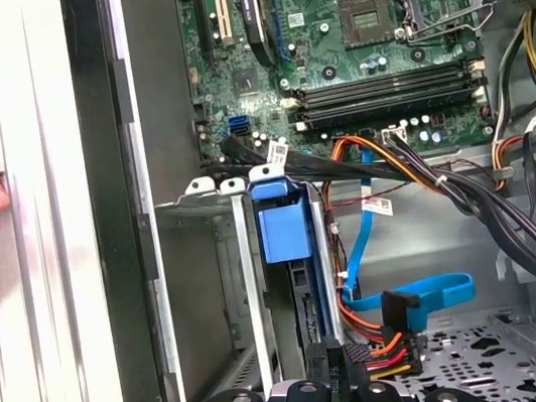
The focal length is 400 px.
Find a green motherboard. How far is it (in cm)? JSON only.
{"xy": [354, 67], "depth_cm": 33.8}
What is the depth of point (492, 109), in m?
0.33
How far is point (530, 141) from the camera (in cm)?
26.2
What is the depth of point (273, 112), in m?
0.34
